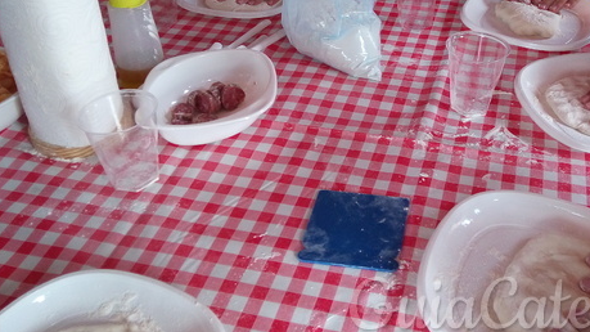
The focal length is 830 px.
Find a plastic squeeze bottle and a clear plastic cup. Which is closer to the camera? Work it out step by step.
Plastic squeeze bottle: pixel (133, 31), depth ≈ 100.1 cm
Clear plastic cup: pixel (124, 137), depth ≈ 86.6 cm
Comparison: 86.6 < 100.1
Closer: clear plastic cup
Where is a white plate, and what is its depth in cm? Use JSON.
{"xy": [577, 139], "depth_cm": 92.4}
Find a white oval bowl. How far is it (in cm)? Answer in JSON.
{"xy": [203, 77], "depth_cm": 102.1}
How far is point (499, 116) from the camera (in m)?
0.99
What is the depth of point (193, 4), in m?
1.21
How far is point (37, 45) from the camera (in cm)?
83.1
